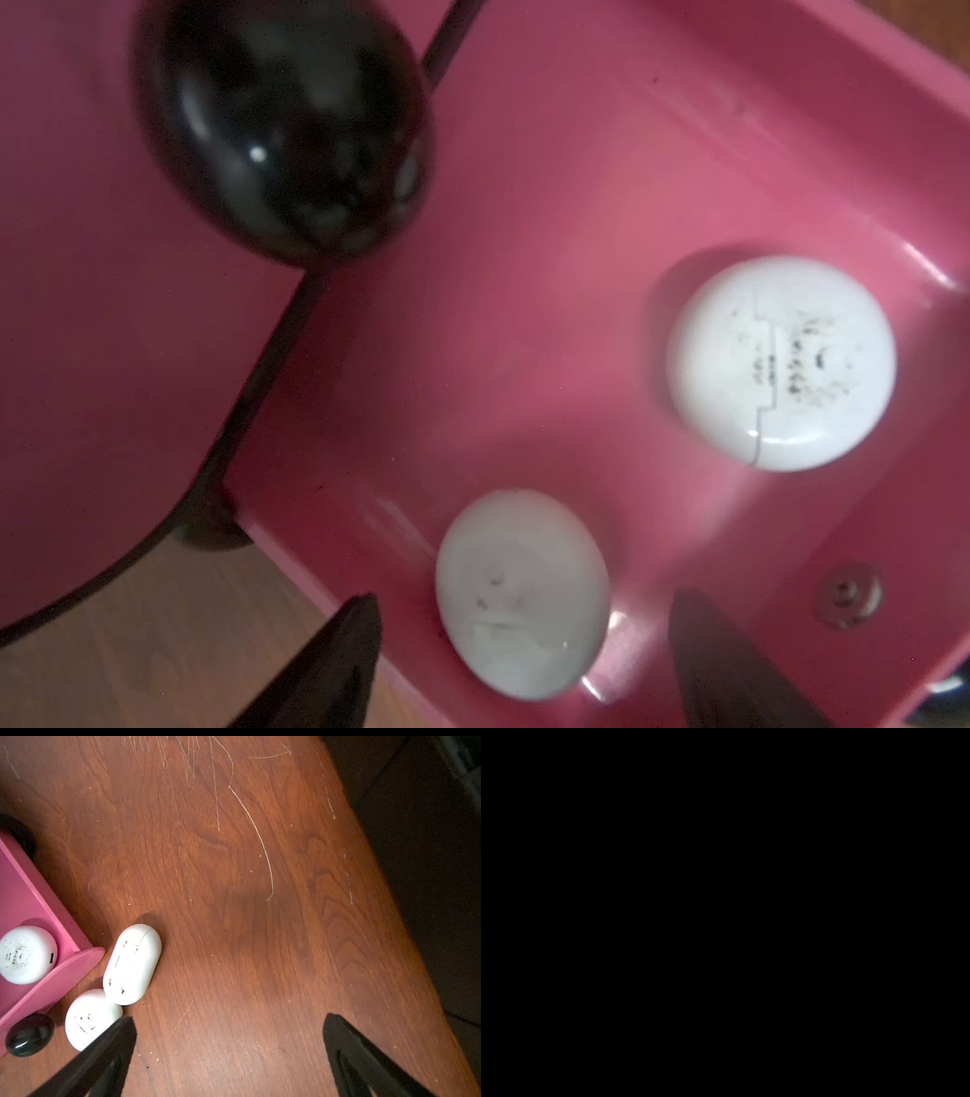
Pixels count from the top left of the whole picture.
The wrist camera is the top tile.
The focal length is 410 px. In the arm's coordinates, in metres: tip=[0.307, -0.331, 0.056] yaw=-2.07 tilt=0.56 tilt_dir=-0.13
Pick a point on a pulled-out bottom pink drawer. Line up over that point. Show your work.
Pulled-out bottom pink drawer: at (585, 189)
Going straight down, the gripper lands at: (538, 583)
Error right in the picture ~ 0.011 m
Error up in the picture ~ 0.106 m
Picture right, in the arm's axes = (cos(yaw), sin(yaw)) = (cos(-2.07), sin(-2.07)) = (-0.479, -0.878)
Picture up, in the arm's axes = (-sin(yaw), cos(yaw)) = (0.878, -0.479)
Move = error right * picture right + error up * picture up = 0.011 * (-0.479, -0.878) + 0.106 * (0.878, -0.479) = (0.088, -0.060) m
New position = tip + move = (0.307, -0.331) + (0.088, -0.060) = (0.395, -0.391) m
Distance to move = sqrt(0.088**2 + (-0.060)**2) = 0.107 m
Lined up before the move (within 0.02 m)? 0.107 >= 0.02, so no
